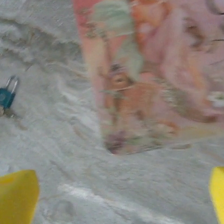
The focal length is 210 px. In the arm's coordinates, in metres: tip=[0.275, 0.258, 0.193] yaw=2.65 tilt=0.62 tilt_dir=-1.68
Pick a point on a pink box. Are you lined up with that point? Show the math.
Pink box: pixel (164, 55)
Going straight down, the gripper lands at: (152, 153)
Offset right in the picture ≈ 0.015 m
Offset up in the picture ≈ 0.085 m
Picture right, in the arm's axes = (cos(yaw), sin(yaw)) = (cos(2.65), sin(2.65)) = (-0.882, 0.472)
Picture up, in the arm's axes = (-sin(yaw), cos(yaw)) = (-0.472, -0.882)
Move = offset right × picture right + offset up × picture up = 0.015 × (-0.882, 0.472) + 0.085 × (-0.472, -0.882) = (-0.053, -0.068) m
New position = tip + move = (0.275, 0.258) + (-0.053, -0.068) = (0.222, 0.190) m
Length of the move = √((-0.053)² + (-0.068)²) = 0.086 m
Lined up (within 0.02 m)? 0.086 ≥ 0.02, so no
